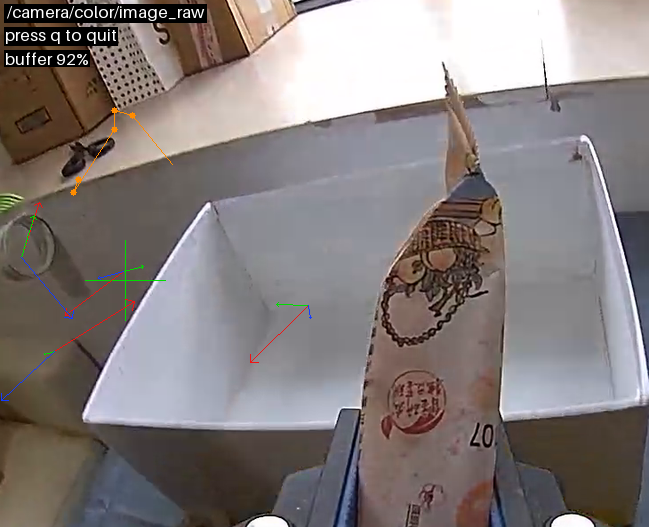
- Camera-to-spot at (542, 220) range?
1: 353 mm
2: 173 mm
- 1
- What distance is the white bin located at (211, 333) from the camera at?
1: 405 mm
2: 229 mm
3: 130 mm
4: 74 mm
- 1
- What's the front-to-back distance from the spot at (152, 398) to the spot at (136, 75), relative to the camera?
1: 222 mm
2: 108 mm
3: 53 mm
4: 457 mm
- 4
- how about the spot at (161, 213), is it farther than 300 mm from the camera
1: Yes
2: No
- 1
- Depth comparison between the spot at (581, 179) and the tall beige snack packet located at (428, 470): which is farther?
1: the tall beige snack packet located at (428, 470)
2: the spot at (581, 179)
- 2
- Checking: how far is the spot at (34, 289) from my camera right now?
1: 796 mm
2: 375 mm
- 1
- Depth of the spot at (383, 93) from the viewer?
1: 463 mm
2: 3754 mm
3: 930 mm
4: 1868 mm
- 1
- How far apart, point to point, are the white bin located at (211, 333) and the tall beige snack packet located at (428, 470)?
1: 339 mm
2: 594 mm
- 1
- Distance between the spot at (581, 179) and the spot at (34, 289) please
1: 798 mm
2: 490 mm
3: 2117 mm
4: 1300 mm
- 1
